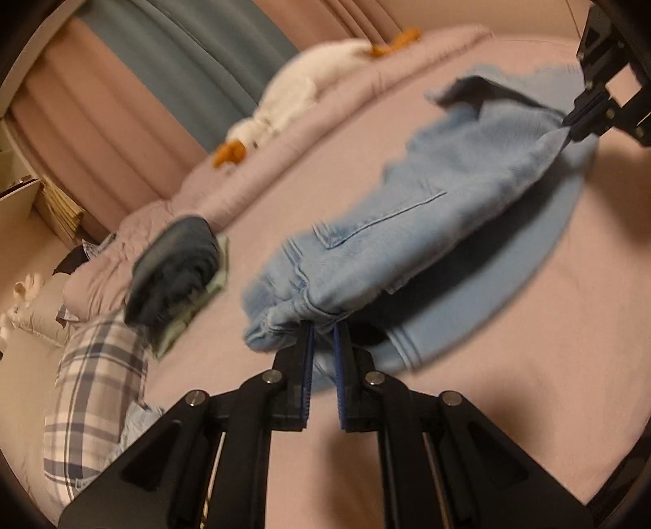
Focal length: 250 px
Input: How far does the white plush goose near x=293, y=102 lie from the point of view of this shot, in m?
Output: 0.594
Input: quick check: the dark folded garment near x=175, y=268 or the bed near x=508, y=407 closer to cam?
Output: bed
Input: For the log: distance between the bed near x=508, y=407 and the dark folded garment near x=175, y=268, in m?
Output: 0.423
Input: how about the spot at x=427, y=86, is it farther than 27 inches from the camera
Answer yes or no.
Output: No
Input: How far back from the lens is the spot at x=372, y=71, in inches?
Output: 20.6
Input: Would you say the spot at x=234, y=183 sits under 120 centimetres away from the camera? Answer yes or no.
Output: Yes
